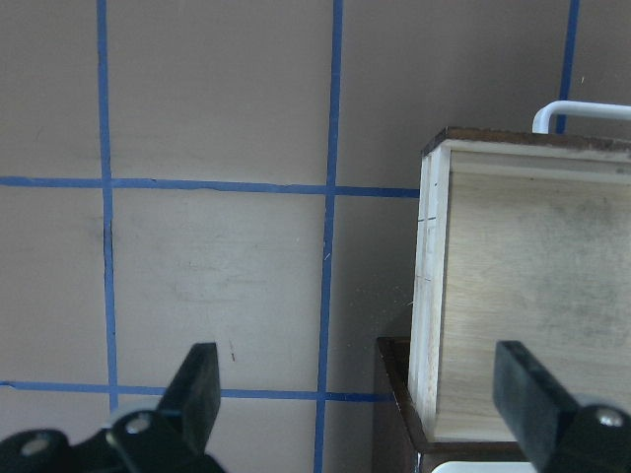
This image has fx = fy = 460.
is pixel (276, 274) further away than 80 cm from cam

No.

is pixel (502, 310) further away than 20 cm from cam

Yes.

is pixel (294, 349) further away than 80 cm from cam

No.

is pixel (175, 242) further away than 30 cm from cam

Yes.

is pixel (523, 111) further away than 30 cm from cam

Yes.

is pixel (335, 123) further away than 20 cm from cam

Yes.

